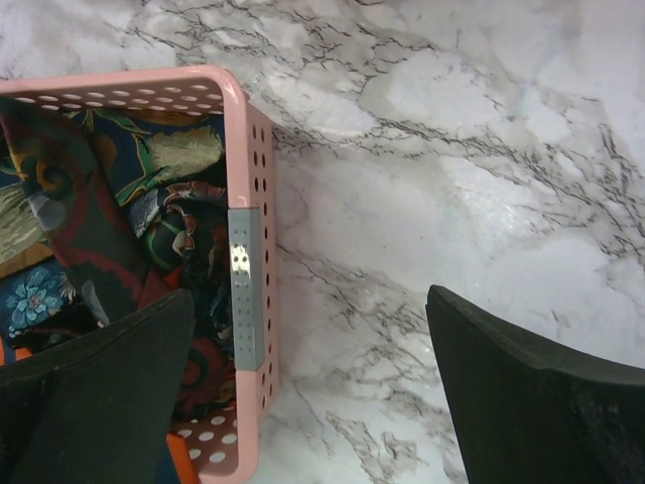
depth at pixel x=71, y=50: 282 millimeters
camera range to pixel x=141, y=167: 187 millimeters
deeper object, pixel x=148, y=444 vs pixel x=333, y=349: pixel x=333, y=349
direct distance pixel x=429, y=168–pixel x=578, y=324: 131 millimeters
